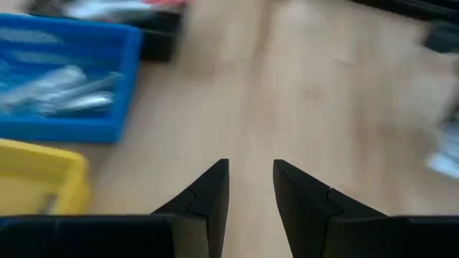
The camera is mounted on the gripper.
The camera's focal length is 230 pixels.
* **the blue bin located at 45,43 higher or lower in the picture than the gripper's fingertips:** higher
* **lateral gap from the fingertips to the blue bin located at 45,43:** 200 millimetres left
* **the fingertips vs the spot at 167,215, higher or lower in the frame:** higher
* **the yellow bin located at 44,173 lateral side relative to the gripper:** left
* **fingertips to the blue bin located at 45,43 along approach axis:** 153 millimetres
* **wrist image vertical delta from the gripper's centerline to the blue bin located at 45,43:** 60 millimetres up
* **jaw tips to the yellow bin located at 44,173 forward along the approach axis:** 63 millimetres
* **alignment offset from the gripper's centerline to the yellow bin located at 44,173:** 159 millimetres left, 38 millimetres down
